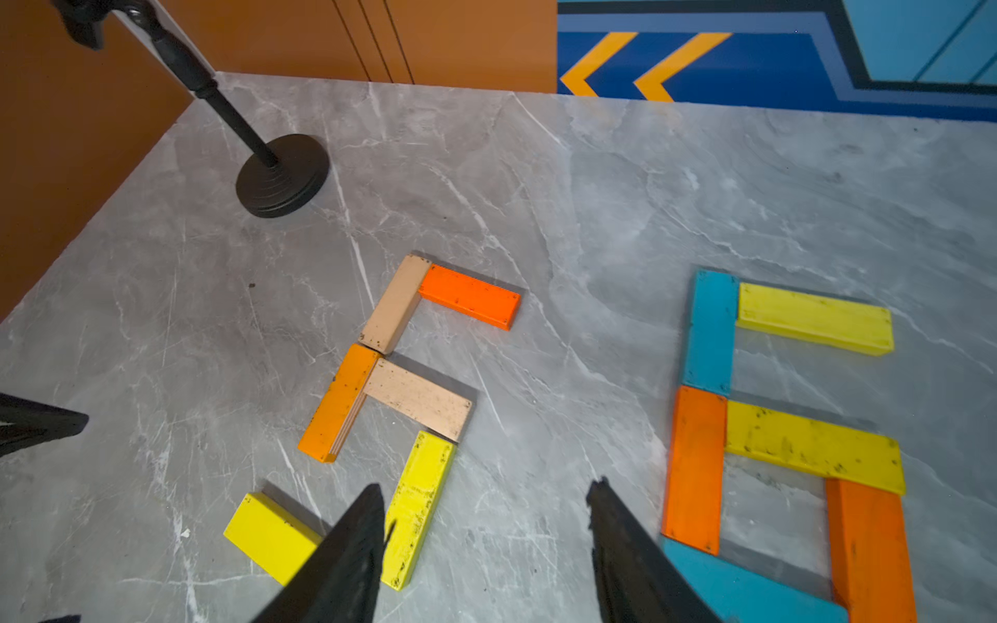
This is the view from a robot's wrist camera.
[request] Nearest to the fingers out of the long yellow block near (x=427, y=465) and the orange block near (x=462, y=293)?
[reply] long yellow block
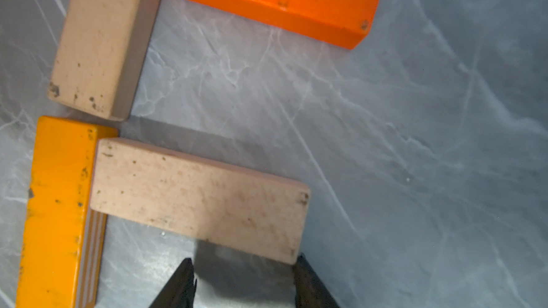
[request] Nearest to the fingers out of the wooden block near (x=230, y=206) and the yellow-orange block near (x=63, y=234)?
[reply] wooden block
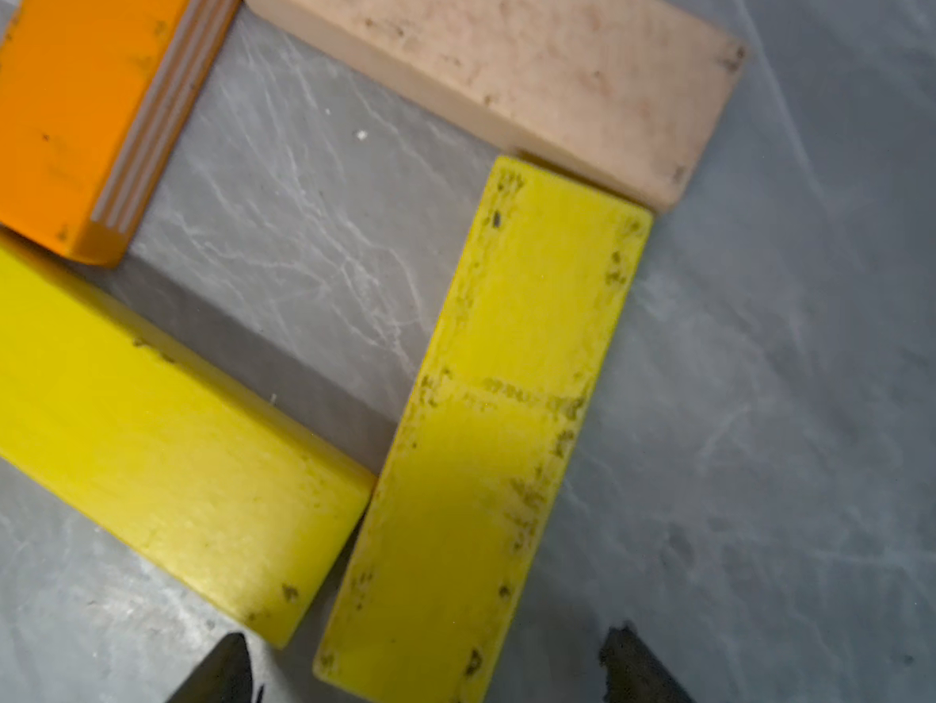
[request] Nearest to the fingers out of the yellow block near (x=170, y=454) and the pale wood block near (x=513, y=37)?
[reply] yellow block
